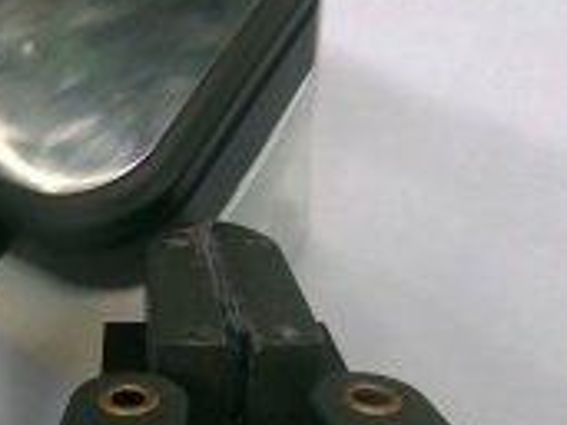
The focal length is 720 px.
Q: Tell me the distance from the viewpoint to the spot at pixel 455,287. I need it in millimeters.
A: Somewhere near 185 mm.
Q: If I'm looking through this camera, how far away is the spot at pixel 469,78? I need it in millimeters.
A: It's about 223 mm away.
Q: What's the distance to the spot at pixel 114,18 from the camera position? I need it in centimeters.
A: The depth is 12.0 cm.
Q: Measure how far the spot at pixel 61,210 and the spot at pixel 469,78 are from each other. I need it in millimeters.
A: Best guess: 152 mm.
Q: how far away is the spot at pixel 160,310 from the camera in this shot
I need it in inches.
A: Its depth is about 3.1 in.
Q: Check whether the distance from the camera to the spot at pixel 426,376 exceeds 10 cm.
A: Yes.
